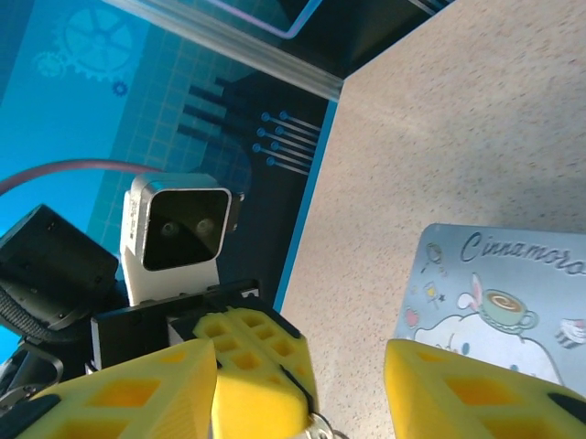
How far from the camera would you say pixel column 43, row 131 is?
66.5 centimeters.

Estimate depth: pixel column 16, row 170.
65.2 centimeters.

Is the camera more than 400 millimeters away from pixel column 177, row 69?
Yes.

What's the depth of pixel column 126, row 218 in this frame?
17.2 centimeters.

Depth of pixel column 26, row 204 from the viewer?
65.9 centimeters.

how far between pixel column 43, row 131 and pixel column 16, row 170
8.7 centimeters.

